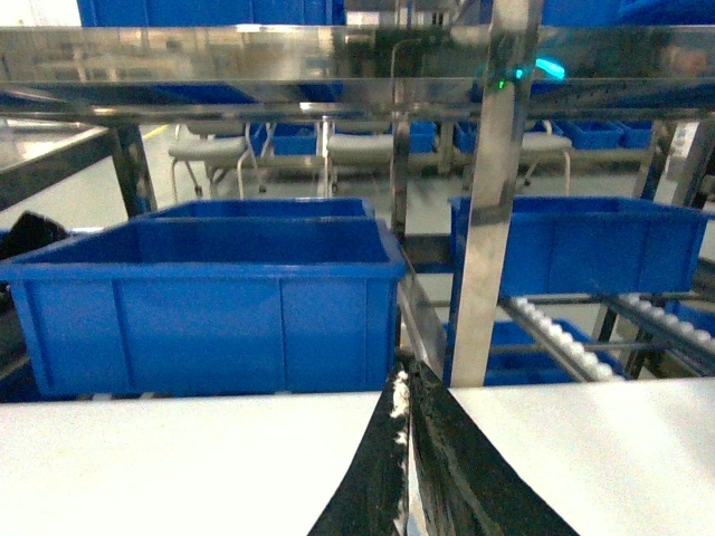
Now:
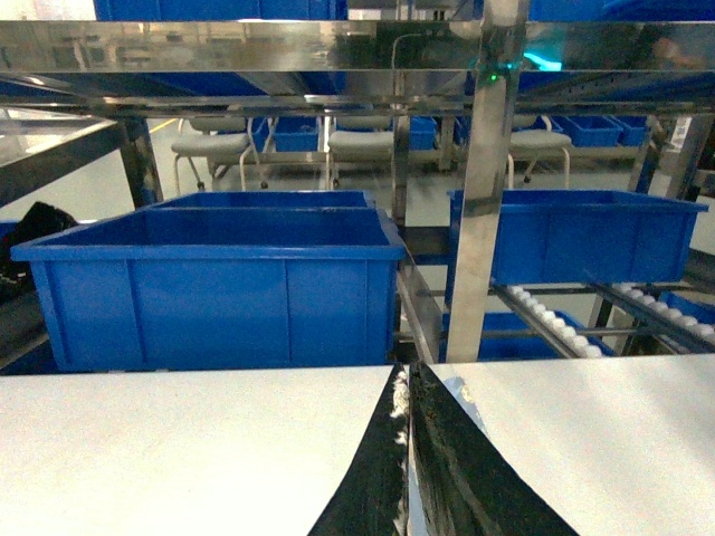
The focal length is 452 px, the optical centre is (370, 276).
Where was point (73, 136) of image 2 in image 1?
[65, 143]
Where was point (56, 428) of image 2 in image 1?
[32, 463]
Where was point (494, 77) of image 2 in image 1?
[501, 84]
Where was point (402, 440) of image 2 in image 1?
on the gripper
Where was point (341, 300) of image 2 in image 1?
[339, 320]
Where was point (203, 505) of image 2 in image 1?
out of view
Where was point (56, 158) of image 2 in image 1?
[48, 165]
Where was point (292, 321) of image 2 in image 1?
[287, 341]
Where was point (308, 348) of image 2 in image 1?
[305, 370]
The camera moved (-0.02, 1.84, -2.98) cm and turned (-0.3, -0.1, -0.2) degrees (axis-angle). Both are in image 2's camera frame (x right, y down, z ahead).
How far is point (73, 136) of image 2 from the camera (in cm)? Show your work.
In image 1: (65, 143)
Lens distortion: small
With the camera's turn undone = (65, 143) rotated by (0.3, 0.1, 0.2) degrees = (66, 140)
Shift in x = 66 − 73 = -7 px, too small to triangulate
Depth ≈ 91.6 cm
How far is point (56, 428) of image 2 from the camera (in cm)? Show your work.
In image 1: (32, 463)
Lens distortion: small
With the camera's turn undone = (32, 463) rotated by (0.3, 0.1, 0.2) degrees = (33, 459)
Shift in y = 459 − 428 = 31 px
Pixels from centre = 459 − 276 = 183 px
Depth = (focal length × move down − pixels from centre × move ahead) ÷ shift = (452 × 1.84 − 183 × (-2.98)) ÷ 31 = (831.68 − (-545.34)) ÷ 31 = 1377.02 ÷ 31 = 44.4 cm
